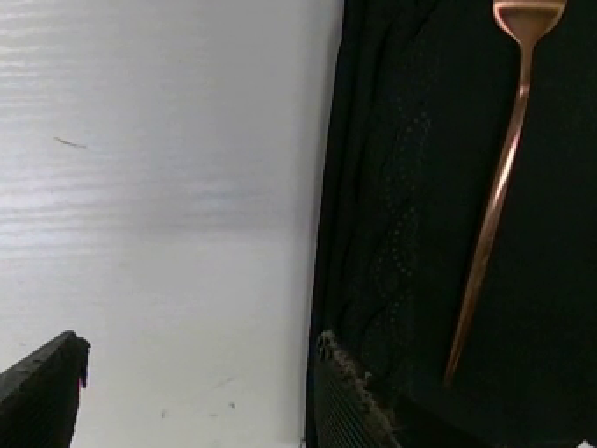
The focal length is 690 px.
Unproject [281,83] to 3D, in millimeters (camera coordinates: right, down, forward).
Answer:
(-6, -49, 246)

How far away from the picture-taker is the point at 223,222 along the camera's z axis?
0.267 meters

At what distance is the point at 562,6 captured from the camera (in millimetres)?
248

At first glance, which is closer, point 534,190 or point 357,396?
point 357,396

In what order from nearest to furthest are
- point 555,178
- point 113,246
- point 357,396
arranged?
point 357,396, point 113,246, point 555,178

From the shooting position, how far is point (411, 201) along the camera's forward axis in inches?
10.80

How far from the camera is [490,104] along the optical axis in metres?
0.262

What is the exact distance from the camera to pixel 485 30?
9.77 inches

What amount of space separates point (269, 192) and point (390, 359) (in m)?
0.099

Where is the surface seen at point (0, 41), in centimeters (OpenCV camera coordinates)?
(-9.6, -5.9, 21.7)

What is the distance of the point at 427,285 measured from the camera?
295mm

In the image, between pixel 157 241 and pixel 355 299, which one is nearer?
pixel 157 241

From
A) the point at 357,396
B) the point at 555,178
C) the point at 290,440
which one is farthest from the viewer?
the point at 290,440

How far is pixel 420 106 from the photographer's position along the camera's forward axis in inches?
10.09

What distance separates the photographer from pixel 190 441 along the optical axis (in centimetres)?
31.7

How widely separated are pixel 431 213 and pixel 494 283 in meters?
0.049

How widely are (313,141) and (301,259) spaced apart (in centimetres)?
5.0

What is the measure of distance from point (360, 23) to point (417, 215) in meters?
0.080

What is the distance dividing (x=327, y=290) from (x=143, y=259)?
0.075 m

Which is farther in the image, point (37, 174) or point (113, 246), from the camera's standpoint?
point (113, 246)

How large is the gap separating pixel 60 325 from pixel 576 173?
0.706ft

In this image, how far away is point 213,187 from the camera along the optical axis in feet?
0.848

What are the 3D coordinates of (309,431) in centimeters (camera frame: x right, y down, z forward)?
(0.5, 9.6, 31.7)
